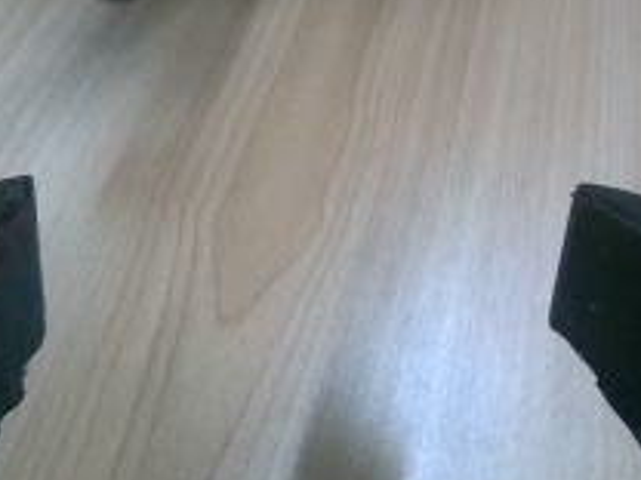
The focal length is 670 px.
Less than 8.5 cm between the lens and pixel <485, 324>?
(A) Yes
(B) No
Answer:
(B) No
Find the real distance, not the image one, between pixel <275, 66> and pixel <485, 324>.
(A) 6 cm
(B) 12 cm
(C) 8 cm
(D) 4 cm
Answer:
(C) 8 cm
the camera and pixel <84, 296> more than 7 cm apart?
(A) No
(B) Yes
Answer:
(B) Yes
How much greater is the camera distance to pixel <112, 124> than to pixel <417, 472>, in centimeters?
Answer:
2 cm
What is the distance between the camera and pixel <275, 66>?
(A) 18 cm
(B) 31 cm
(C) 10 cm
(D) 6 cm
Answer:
(A) 18 cm
